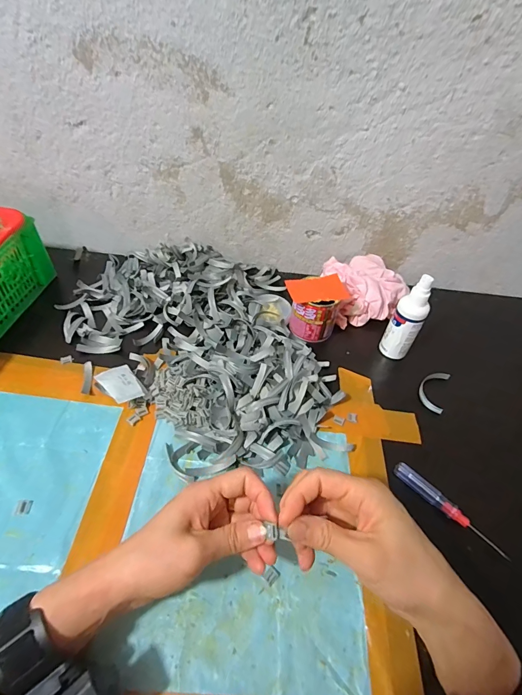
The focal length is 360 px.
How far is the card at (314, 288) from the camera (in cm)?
50.3
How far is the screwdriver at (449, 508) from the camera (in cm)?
37.6
